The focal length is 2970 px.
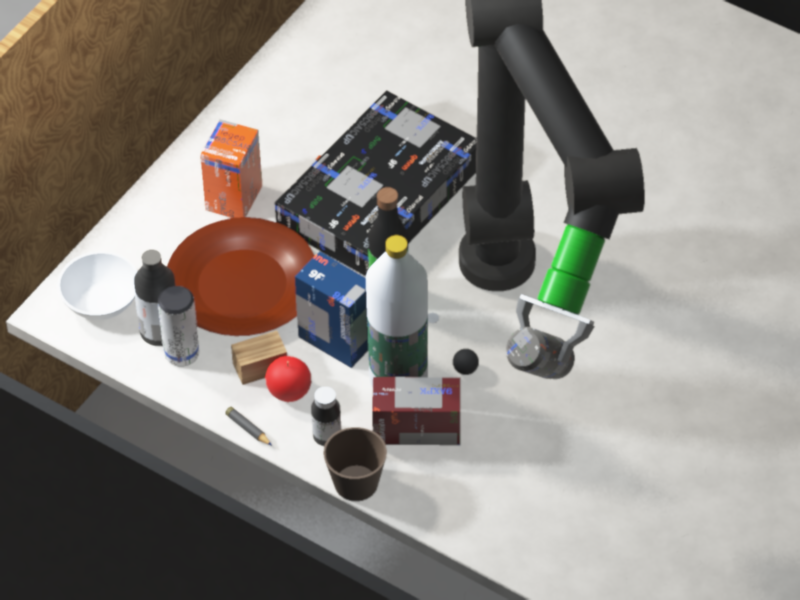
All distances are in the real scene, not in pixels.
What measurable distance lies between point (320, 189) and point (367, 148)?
11.1 cm

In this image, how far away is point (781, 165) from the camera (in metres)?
4.691

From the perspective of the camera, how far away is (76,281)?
4536 mm

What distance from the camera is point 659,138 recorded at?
4.729 meters

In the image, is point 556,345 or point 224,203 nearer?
point 556,345

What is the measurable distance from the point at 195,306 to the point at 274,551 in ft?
2.698

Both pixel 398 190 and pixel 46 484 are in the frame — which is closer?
pixel 46 484

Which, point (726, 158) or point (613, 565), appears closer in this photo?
point (613, 565)

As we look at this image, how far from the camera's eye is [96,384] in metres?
5.284

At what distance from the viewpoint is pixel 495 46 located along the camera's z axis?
162.44 inches

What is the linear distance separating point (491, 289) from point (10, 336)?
881mm

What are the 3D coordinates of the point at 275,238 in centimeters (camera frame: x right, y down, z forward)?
(-19.2, -9.5, 458.9)

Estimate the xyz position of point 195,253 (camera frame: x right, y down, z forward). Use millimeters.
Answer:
(-314, -71, 4574)

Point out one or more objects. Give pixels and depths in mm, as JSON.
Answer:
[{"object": "bottle", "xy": [397, 314], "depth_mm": 4247}, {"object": "bowl", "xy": [97, 285], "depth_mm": 4546}]

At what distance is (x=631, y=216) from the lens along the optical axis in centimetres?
462.8

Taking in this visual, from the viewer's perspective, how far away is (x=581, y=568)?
4.218m

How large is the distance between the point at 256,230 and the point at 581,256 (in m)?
0.710

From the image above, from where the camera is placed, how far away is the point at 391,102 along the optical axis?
185.19 inches
